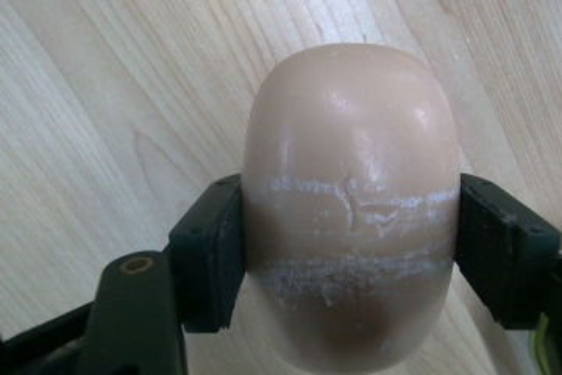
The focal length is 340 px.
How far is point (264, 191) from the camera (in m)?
0.077
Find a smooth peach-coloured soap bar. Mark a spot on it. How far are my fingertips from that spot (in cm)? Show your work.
Where the fingertips would meet: pixel (357, 207), depth ≈ 11.2 cm
Smooth peach-coloured soap bar: pixel (350, 188), depth ≈ 7.1 cm
Ahead = object depth - fingertip depth = 7.1 - 11.2 = -4.1 cm
Right of the fingertips ≈ -0.5 cm
Down from the fingertips ≈ -0.6 cm
Total distance = √(ahead² + right² + down²) = √((-4.1)² + (-0.5)² + (-0.6)²) = 4.2 cm
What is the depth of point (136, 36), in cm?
12.3
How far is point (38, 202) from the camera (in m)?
0.131
